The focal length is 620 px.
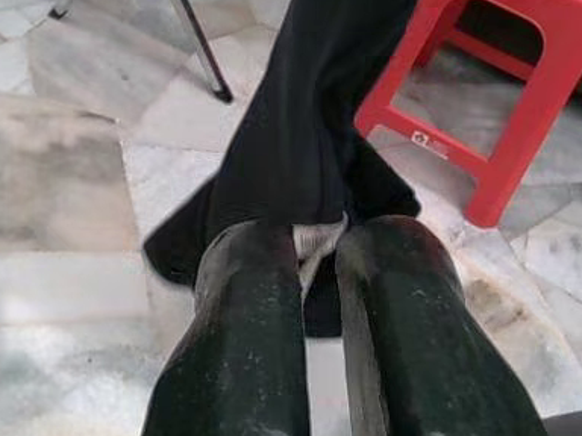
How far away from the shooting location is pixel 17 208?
933 millimetres

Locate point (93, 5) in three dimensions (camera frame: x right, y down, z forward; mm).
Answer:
(-408, -440, 1240)

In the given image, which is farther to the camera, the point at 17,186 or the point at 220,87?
the point at 220,87

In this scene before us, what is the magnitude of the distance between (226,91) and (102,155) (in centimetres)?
26.0

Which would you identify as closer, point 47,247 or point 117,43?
point 47,247

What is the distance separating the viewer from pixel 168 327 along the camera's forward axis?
0.870 m

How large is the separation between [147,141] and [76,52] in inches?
10.37

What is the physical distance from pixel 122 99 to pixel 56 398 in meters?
0.544

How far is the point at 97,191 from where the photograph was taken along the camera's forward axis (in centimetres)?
97.4

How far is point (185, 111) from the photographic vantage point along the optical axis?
1106 millimetres

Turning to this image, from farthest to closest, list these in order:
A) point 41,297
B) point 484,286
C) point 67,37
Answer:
point 67,37 → point 484,286 → point 41,297

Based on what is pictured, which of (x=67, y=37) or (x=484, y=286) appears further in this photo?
(x=67, y=37)

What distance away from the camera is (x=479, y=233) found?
3.492 feet

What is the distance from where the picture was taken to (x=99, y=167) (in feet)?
3.284

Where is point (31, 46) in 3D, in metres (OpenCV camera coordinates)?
(-0.491, -0.325, 1.134)

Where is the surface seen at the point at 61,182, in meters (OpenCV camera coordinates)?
(-0.368, -0.057, 0.971)

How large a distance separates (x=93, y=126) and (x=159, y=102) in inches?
5.12

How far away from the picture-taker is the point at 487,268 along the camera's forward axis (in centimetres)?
102.4

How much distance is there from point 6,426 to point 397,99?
2.922ft

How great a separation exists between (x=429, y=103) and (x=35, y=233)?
782 millimetres

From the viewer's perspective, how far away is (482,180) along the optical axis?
1009 millimetres

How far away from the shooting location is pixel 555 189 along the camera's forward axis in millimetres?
1160

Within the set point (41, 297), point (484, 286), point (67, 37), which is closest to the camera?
point (41, 297)
